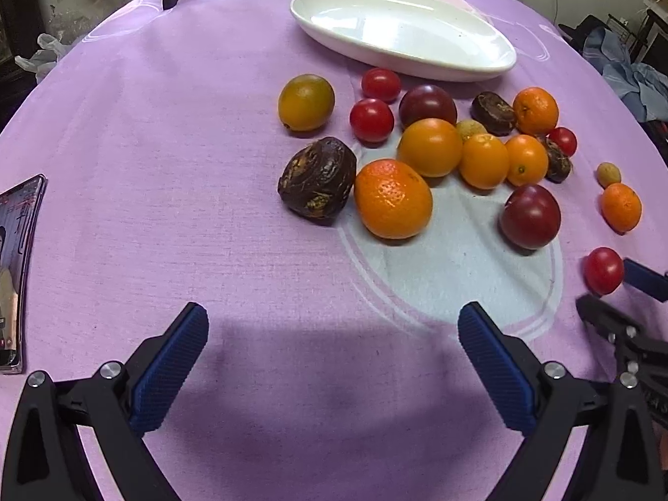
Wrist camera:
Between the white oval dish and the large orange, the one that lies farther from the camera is the white oval dish.
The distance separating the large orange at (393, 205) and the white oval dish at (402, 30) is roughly 11 inches.
